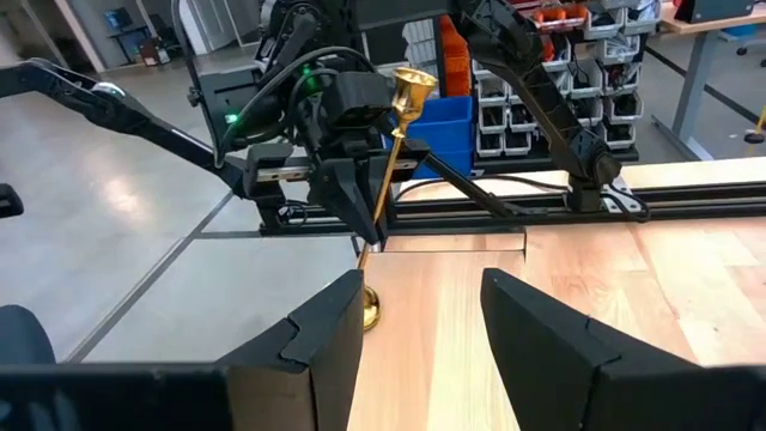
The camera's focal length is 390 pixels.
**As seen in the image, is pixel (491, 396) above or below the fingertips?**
below

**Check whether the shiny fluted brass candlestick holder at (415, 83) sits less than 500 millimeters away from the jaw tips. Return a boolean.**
true

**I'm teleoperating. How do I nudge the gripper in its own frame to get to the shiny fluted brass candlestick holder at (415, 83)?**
right: 12 millimeters / up: 48 millimeters / forward: 212 millimeters

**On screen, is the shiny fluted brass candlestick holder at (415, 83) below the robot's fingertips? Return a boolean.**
false

